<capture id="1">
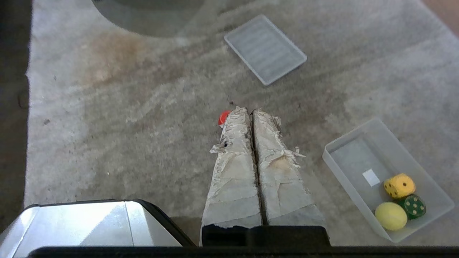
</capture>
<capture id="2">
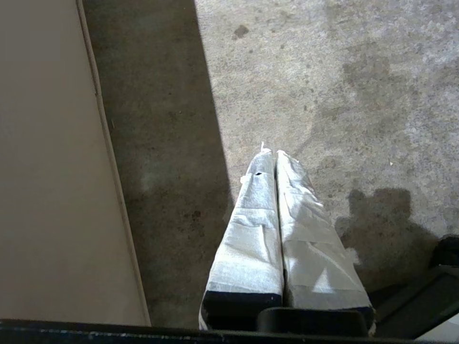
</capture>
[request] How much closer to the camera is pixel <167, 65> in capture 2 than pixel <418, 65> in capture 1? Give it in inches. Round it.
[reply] 8
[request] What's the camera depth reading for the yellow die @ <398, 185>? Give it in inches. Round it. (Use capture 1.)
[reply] 23
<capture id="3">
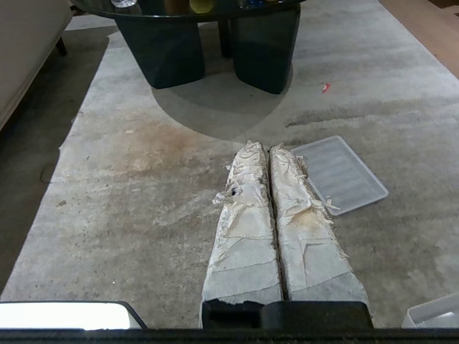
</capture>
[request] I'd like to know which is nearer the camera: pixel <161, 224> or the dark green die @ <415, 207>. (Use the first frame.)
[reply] pixel <161, 224>
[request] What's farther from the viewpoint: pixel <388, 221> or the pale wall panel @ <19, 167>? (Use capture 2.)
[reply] pixel <388, 221>
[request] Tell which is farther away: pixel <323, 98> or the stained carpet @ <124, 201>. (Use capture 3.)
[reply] pixel <323, 98>
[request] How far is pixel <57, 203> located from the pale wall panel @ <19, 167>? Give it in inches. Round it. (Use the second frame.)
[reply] 2
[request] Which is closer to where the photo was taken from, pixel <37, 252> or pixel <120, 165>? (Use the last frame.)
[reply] pixel <37, 252>
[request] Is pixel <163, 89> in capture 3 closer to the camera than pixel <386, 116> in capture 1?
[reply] no
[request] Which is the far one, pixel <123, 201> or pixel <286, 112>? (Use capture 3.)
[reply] pixel <286, 112>
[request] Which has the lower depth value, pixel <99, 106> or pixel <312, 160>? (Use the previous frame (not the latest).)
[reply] pixel <99, 106>
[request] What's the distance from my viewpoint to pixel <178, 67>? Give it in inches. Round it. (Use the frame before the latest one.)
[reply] 22
